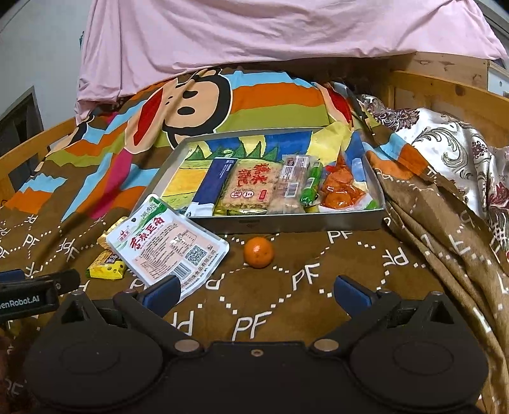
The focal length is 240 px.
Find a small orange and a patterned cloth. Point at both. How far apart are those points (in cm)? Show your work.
Small orange: at (258, 250), depth ≈ 25.5 cm
Patterned cloth: at (432, 243), depth ≈ 19.6 cm
Difference across the image ≈ 17.8 cm
Depth difference = 25.5 − 19.6 = 5.9 cm
Straight-line distance = √(difference across the image² + depth difference²) = √(17.8² + 5.9²) = 18.8 cm
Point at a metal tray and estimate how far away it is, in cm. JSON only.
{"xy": [365, 219], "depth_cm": 26.3}
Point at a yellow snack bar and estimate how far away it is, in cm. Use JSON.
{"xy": [108, 266], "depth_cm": 24.8}
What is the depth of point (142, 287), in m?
0.23
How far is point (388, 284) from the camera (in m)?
0.19
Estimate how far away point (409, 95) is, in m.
0.49
